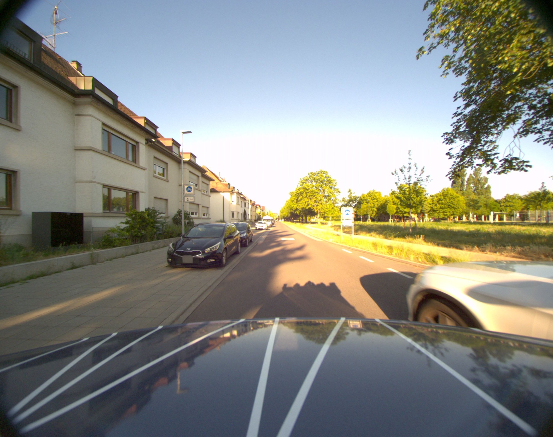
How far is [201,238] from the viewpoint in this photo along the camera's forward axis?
26.0ft

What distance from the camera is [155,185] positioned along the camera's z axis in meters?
14.5

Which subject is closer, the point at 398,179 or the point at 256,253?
the point at 256,253

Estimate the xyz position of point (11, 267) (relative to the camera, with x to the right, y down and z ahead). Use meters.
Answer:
(-6.67, 1.18, 4.87)

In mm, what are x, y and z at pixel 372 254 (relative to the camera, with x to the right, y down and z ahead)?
(3898, 1378, 7980)

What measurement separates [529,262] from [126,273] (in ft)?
40.5

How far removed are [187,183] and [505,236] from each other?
2314cm

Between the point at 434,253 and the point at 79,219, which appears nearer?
the point at 434,253

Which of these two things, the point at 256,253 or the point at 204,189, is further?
the point at 204,189

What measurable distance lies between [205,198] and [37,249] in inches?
709

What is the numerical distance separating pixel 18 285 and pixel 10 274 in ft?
1.01

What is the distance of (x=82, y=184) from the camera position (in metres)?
8.72

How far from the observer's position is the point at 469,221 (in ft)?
110

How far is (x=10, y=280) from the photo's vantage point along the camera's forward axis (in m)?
4.48

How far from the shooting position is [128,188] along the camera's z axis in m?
11.0

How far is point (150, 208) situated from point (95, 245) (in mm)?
6691

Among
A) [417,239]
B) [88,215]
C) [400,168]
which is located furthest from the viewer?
[400,168]

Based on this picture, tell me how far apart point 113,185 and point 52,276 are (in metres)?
6.17

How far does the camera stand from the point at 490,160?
5.95m

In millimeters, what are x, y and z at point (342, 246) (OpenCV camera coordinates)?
(3544, 1396, 10629)

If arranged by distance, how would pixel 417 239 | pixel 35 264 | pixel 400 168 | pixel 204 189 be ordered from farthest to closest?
pixel 204 189 → pixel 400 168 → pixel 417 239 → pixel 35 264

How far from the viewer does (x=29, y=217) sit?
719cm

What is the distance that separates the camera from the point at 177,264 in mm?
5547
